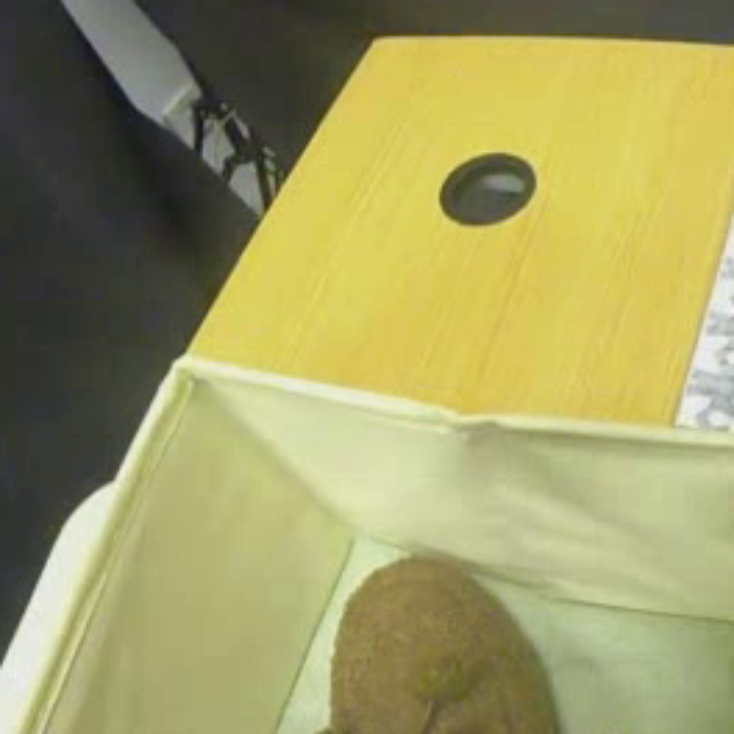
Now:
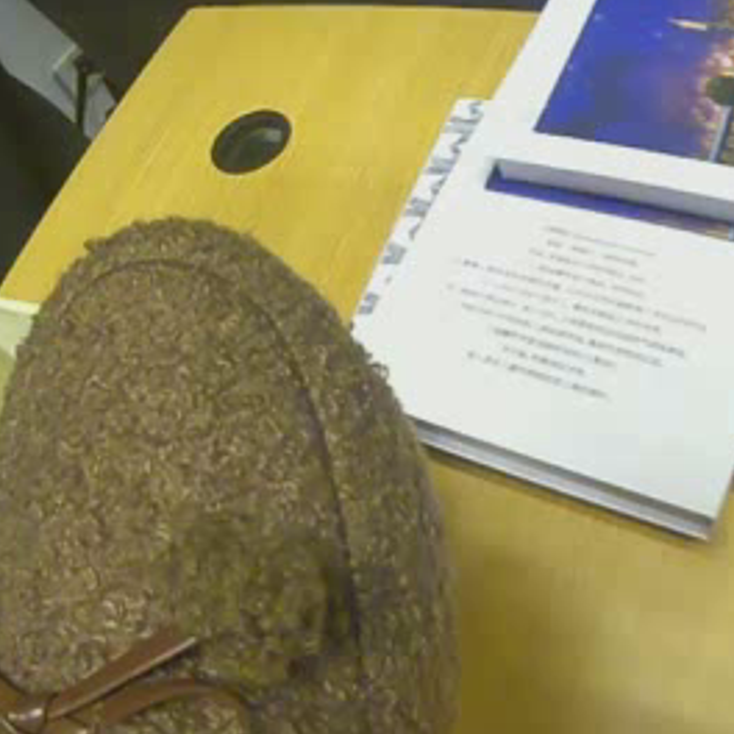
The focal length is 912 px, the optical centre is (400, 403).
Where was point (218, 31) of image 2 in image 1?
[417, 64]
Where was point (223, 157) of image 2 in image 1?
[455, 205]
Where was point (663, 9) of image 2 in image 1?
out of view
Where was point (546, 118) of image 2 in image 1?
out of view
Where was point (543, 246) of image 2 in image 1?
out of view
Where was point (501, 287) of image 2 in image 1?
out of view
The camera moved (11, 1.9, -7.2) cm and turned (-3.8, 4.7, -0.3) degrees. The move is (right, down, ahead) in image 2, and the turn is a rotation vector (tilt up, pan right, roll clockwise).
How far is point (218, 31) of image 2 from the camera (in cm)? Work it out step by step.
Match in image 1: (417, 64)
Lens distortion: too large to triangulate
Estimated depth ≈ 67.1 cm
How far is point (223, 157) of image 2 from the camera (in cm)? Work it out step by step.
Match in image 1: (455, 205)
Lens distortion: too large to triangulate
Estimated depth ≈ 59.0 cm
